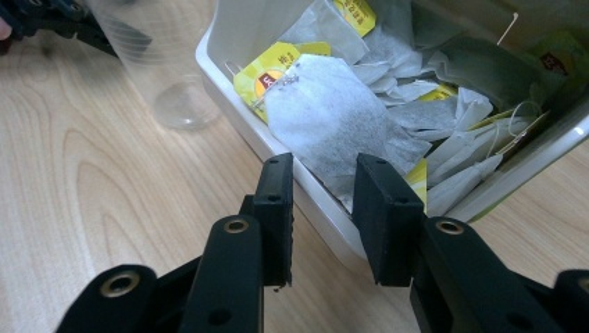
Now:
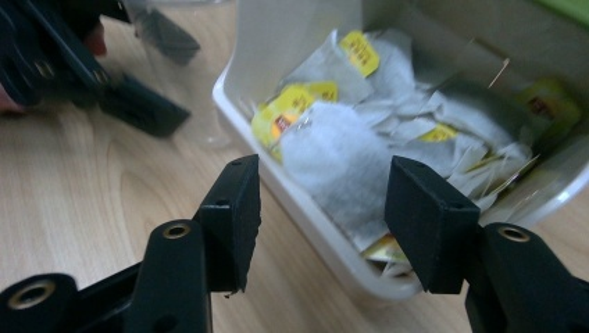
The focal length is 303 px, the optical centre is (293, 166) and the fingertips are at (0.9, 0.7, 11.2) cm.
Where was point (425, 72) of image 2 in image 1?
[426, 32]
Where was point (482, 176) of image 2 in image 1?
[487, 135]
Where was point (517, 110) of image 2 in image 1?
[527, 66]
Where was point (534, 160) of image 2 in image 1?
[542, 117]
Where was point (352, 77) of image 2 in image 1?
[346, 35]
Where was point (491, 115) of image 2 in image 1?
[498, 73]
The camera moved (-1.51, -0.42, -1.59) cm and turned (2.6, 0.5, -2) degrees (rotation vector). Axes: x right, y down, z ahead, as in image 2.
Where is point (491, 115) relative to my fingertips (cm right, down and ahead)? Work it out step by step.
In image 1: (498, 73)
Lens distortion: too large to triangulate
Depth ≈ 16.0 cm
Right of the camera = (x - centre x) * depth / focal length = (491 - 293) * 16.0 / 303 = 10.5 cm
Down from the camera = (y - centre y) * depth / focal length = (115 - 166) * 16.0 / 303 = -2.7 cm
From the fingertips = (right, down, depth) - fingertips = (10.5, -2.7, 16.0) - (0.9, 0.7, 11.2) = (9.6, -3.4, 4.8) cm
Between the fingers? no
